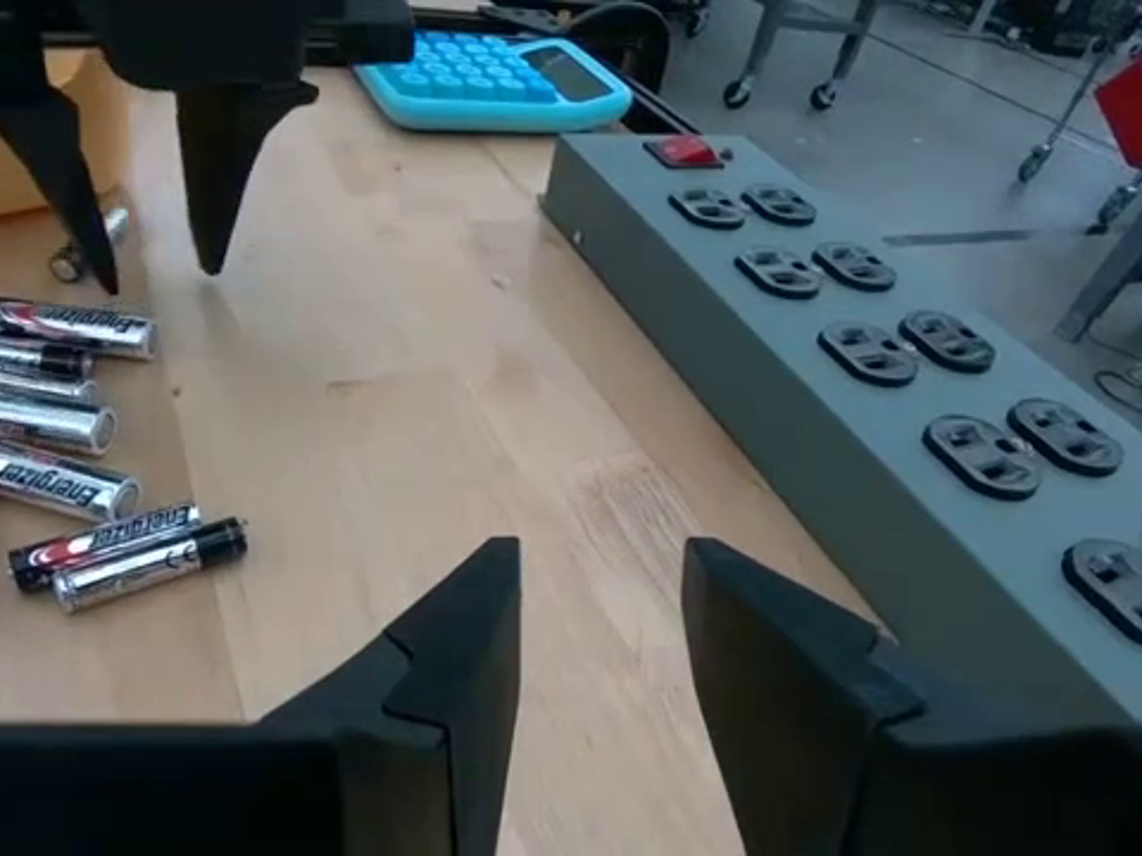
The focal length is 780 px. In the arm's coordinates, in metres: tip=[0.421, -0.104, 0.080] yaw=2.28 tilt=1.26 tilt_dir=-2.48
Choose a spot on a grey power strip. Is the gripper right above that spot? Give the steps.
Grey power strip: at (1069, 633)
Going straight down, the gripper lands at: (523, 831)
Gap right in the image ≈ 0.123 m
Gap up in the image ≈ 0.036 m
Image right, in the arm's axes = (cos(yaw), sin(yaw)) = (cos(2.28), sin(2.28)) = (-0.651, 0.759)
Image up, in the arm's axes = (-sin(yaw), cos(yaw)) = (-0.759, -0.651)
Move = gap right * image right + gap up * image up = 0.123 * (-0.651, 0.759) + 0.036 * (-0.759, -0.651) = (-0.107, 0.070) m
New position = tip + move = (0.421, -0.104) + (-0.107, 0.070) = (0.314, -0.034) m
Distance to move = sqrt((-0.107)^2 + 0.070^2) = 0.128 m
Lined up (within 0.02 m)? 0.128 >= 0.02, so no
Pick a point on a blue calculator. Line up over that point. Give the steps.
Blue calculator: at (493, 84)
Going straight down, the gripper lands at: (523, 831)
Gap right in the image ≈ -0.028 m
Gap up in the image ≈ 0.381 m
Image right, in the arm's axes = (cos(yaw), sin(yaw)) = (cos(2.28), sin(2.28)) = (-0.651, 0.759)
Image up, in the arm's axes = (-sin(yaw), cos(yaw)) = (-0.759, -0.651)
Move = gap right * image right + gap up * image up = -0.028 * (-0.651, 0.759) + 0.381 * (-0.759, -0.651) = (-0.271, -0.269) m
New position = tip + move = (0.421, -0.104) + (-0.271, -0.269) = (0.150, -0.373) m
Distance to move = sqrt((-0.271)^2 + (-0.269)^2) = 0.382 m
Lined up before moving (within 0.02 m)? 0.382 >= 0.02, so no
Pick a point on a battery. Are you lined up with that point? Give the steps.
Battery: at (34, 476)
Going straight down, the gripper lands at: (523, 831)
Gap right in the image ≈ -0.129 m
Gap up in the image ≈ 0.072 m
Image right, in the arm's axes = (cos(yaw), sin(yaw)) = (cos(2.28), sin(2.28)) = (-0.651, 0.759)
Image up, in the arm's axes = (-sin(yaw), cos(yaw)) = (-0.759, -0.651)
Move = gap right * image right + gap up * image up = -0.129 * (-0.651, 0.759) + 0.072 * (-0.759, -0.651) = (0.029, -0.145) m
New position = tip + move = (0.421, -0.104) + (0.029, -0.145) = (0.450, -0.249) m
Distance to move = sqrt(0.029^2 + (-0.145)^2) = 0.148 m
Lined up (within 0.02 m)? 0.148 >= 0.02, so no
